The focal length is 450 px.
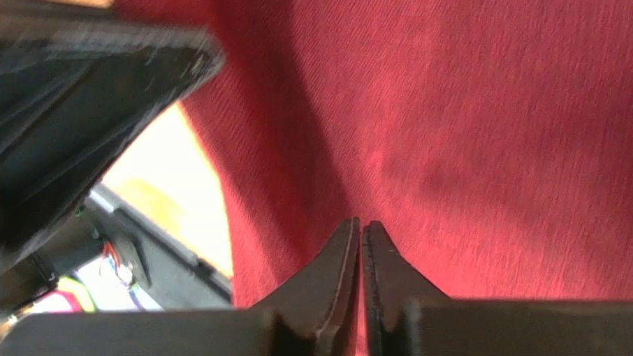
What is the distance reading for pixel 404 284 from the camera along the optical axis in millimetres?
88

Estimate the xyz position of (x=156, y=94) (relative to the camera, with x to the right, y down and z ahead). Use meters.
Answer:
(-0.046, -0.024, 0.135)

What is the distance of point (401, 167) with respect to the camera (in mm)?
165

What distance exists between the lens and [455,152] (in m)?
0.146

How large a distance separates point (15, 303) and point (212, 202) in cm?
28.1

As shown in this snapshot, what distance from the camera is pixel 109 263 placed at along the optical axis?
1.930 ft

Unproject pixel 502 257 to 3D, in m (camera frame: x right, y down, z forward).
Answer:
(0.065, 0.028, 0.151)

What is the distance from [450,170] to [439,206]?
0.056 ft

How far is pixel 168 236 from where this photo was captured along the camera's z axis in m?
0.424

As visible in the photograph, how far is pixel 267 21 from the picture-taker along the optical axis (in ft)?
0.575

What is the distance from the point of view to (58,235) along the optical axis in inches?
19.99

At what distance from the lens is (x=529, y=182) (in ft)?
0.432

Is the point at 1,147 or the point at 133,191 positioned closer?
the point at 1,147

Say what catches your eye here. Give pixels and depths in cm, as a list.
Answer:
- red cloth (550, 84): 11.5 cm

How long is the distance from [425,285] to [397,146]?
0.262ft

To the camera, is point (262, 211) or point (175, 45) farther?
point (262, 211)

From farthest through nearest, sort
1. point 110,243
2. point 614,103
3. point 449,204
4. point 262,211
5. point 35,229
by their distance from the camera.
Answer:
point 110,243
point 262,211
point 449,204
point 35,229
point 614,103
